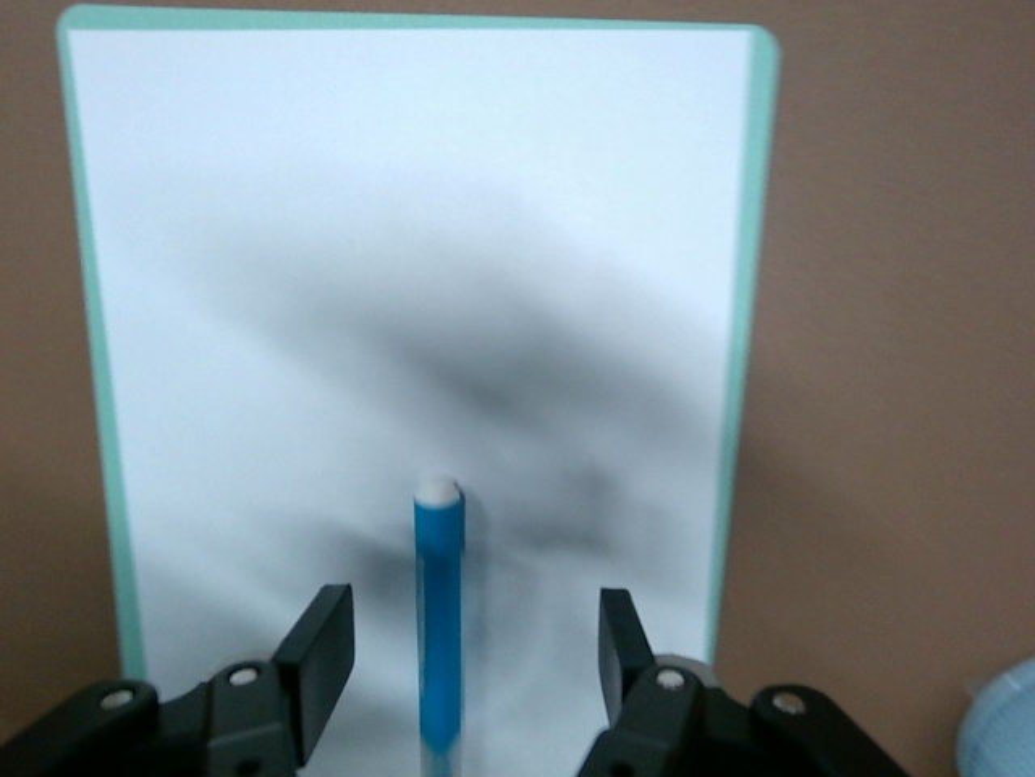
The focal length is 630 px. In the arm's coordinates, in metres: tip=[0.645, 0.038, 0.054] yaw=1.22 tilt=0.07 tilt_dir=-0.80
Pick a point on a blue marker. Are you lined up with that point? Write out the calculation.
Blue marker: at (440, 497)
Spot straight below the gripper: (493, 532)
Error right in the image: about -0.017 m
Error up in the image: about 0.015 m
Image right, in the arm's axes = (cos(yaw), sin(yaw)) = (cos(1.22), sin(1.22)) = (0.344, 0.939)
Image up, in the arm's axes = (-sin(yaw), cos(yaw)) = (-0.939, 0.344)
Move = error right * image right + error up * image up = -0.017 * (0.344, 0.939) + 0.015 * (-0.939, 0.344) = (-0.020, -0.011) m
Goal = tip + move = (0.645, 0.038) + (-0.020, -0.011) = (0.625, 0.027) m
Length of the move = sqrt((-0.020)^2 + (-0.011)^2) = 0.023 m
Lined up (within 0.02 m)? 0.023 >= 0.02, so no
